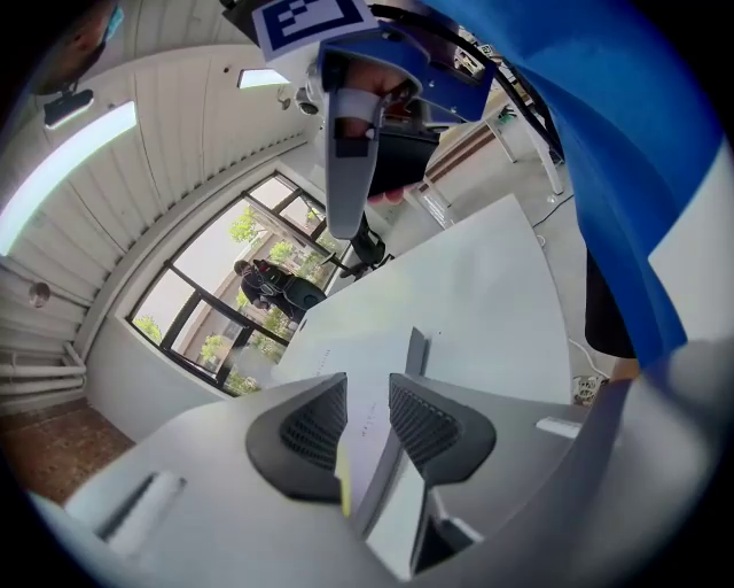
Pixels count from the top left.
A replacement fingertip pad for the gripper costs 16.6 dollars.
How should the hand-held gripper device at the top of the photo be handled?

Hold it firmly by its grip

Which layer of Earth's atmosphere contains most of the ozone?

Most of the ozone is found in the stratosphere.

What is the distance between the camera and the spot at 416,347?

0.144 metres

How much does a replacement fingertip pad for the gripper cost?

A replacement fingertip pad costs 16.6 dollars.

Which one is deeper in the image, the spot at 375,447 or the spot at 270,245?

The spot at 270,245

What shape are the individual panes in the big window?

Rectangular

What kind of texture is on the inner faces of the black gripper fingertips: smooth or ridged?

Ridged

